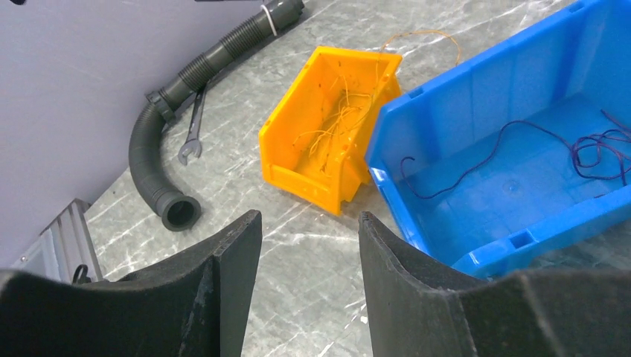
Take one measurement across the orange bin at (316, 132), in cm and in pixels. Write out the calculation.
True span ≈ 18.3 cm
Edge pixels: (300, 196), (352, 50)
Span in pixels = sqrt((352 - 300)^2 + (196 - 50)^2) = 155 px
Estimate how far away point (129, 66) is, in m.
0.569
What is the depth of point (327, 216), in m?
0.383
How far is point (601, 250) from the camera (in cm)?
26.3
